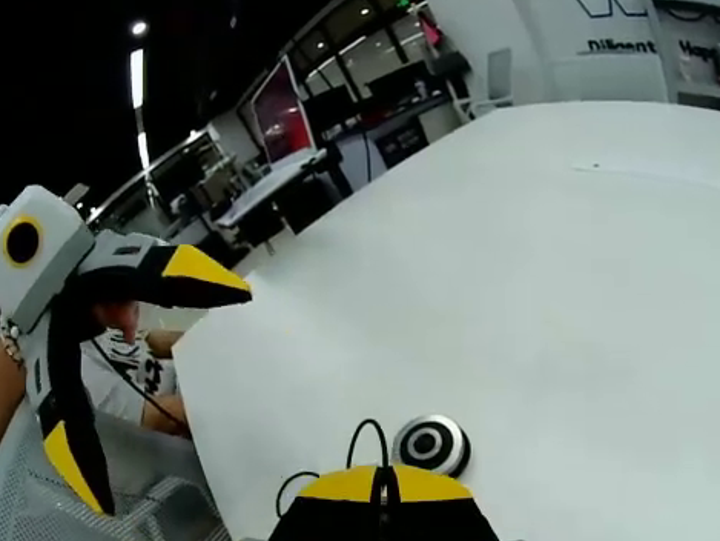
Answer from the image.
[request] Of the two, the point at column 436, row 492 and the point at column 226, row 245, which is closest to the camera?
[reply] the point at column 436, row 492
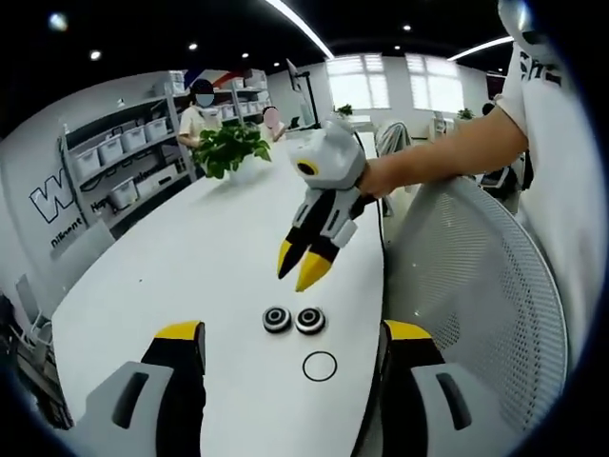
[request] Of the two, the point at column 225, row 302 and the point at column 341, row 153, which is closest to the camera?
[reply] the point at column 341, row 153
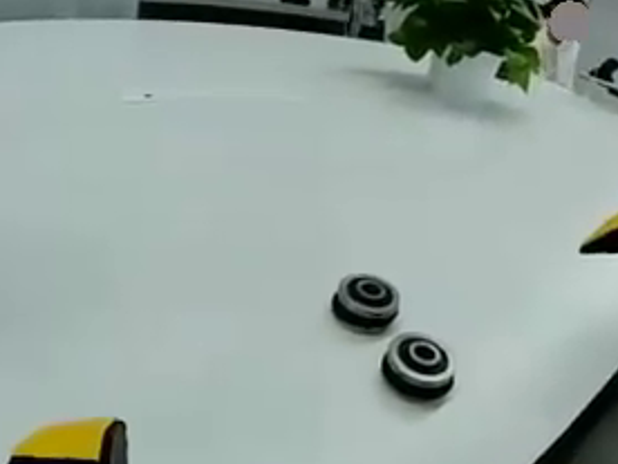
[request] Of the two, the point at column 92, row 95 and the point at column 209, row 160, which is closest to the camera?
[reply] the point at column 209, row 160
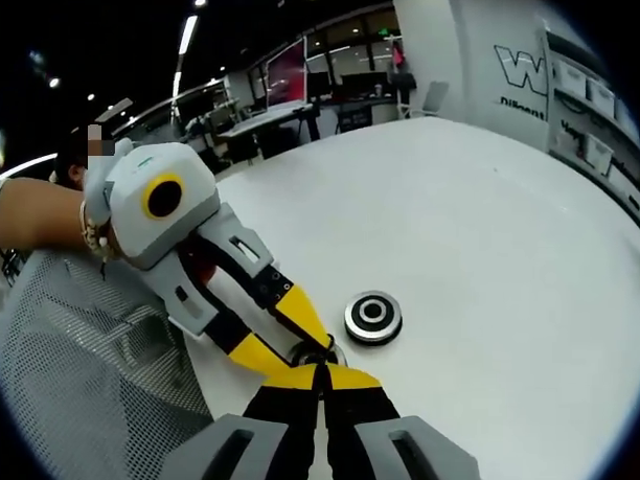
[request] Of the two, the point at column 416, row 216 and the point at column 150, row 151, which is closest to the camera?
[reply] the point at column 150, row 151
